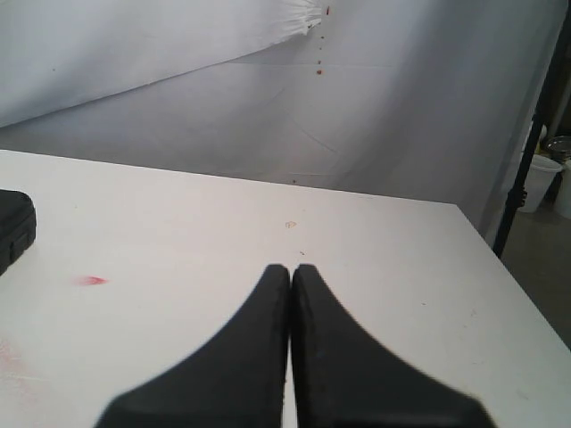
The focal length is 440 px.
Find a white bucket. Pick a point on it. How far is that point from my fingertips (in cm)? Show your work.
Where the fingertips would meet: pixel (290, 320), depth ≈ 12.0 cm
White bucket: pixel (544, 168), depth ≈ 243.0 cm
Forward = object depth − fingertip depth = 243.0 − 12.0 = 231.0 cm
Right of the fingertips ≈ 142.3 cm
Down from the fingertips ≈ -18.5 cm
Straight-line distance = √(forward² + right² + down²) = √(231.0² + 142.3² + (-18.5)²) = 271.9 cm
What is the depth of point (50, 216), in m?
0.542
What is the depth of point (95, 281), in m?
0.445
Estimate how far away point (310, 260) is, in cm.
53.2
